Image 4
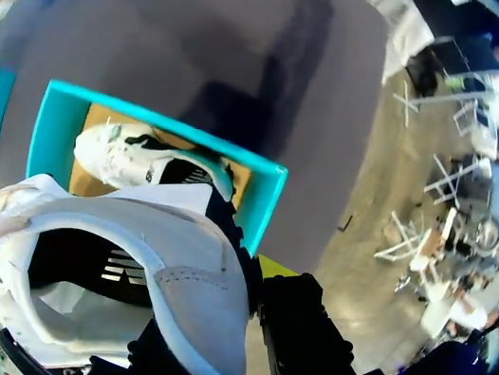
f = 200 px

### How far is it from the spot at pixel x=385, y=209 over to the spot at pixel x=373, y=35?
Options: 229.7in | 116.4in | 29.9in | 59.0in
59.0in

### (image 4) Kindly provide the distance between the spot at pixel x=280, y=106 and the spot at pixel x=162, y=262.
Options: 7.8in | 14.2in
14.2in

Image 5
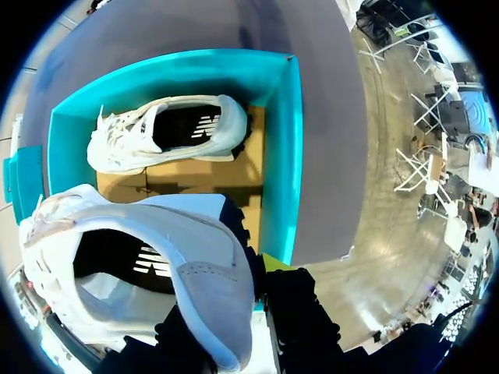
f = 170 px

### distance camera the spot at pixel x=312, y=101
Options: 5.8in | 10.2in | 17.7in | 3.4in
10.2in

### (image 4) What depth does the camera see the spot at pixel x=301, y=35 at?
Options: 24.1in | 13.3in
13.3in

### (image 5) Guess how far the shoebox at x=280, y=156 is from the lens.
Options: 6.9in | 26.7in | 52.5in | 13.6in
6.9in

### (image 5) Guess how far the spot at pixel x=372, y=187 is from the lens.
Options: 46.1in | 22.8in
46.1in

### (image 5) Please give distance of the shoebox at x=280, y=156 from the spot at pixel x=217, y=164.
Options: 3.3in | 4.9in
4.9in

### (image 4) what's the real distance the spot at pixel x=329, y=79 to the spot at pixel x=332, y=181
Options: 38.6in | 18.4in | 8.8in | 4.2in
8.8in

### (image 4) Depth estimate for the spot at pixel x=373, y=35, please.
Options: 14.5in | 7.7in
14.5in

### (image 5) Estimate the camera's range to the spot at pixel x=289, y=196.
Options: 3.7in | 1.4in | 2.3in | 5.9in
5.9in

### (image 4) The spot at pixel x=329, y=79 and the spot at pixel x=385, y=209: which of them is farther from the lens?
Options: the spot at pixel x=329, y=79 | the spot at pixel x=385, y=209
the spot at pixel x=385, y=209

